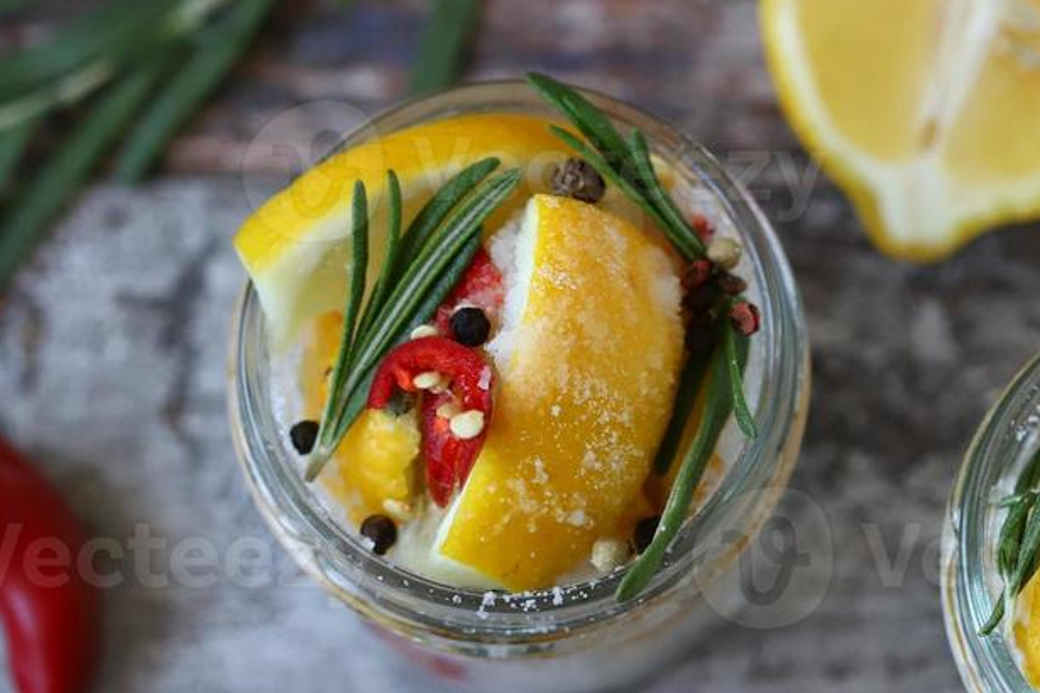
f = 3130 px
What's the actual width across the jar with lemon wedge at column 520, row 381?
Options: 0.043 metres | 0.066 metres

0.066 metres

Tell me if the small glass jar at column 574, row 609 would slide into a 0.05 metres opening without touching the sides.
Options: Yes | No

No

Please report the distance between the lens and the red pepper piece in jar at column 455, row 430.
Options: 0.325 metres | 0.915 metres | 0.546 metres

0.325 metres

